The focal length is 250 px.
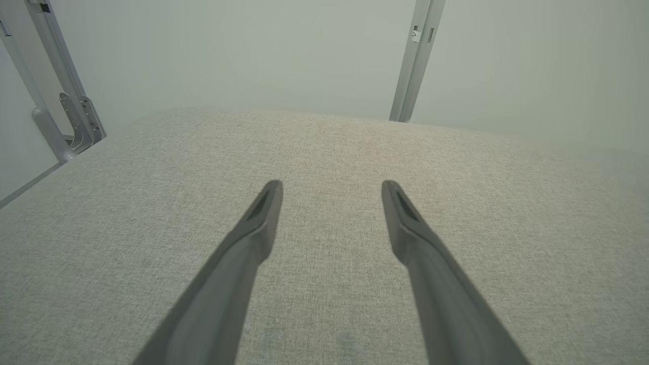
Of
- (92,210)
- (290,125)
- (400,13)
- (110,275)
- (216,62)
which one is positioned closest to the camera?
(110,275)

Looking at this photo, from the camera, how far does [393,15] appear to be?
61.5 centimetres

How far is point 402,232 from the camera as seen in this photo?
0.079 meters

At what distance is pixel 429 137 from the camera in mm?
394

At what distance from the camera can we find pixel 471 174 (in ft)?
1.006

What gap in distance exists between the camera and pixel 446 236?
22.4cm

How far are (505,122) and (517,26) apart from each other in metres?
0.277

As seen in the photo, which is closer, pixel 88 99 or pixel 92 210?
pixel 92 210

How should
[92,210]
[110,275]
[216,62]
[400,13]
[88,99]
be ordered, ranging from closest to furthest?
[110,275] < [92,210] < [400,13] < [216,62] < [88,99]

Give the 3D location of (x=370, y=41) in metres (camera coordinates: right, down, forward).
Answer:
(0.123, -0.354, 0.650)

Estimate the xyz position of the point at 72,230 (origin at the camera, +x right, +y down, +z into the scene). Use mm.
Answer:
(-220, 49, 205)

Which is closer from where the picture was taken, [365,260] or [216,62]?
[365,260]

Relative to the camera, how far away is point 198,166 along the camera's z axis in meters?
0.286

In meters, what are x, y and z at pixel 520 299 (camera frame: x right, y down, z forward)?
(0.150, 0.096, 0.183)

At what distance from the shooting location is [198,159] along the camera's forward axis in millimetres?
296

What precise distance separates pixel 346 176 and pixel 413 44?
552mm

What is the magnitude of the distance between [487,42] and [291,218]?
2.419ft

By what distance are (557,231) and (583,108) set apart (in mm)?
791

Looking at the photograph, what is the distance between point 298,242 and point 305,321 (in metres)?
0.063

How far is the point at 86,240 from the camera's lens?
19.8 centimetres

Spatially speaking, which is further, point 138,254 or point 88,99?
point 88,99

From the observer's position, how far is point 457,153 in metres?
0.351

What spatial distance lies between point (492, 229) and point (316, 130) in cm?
25.8
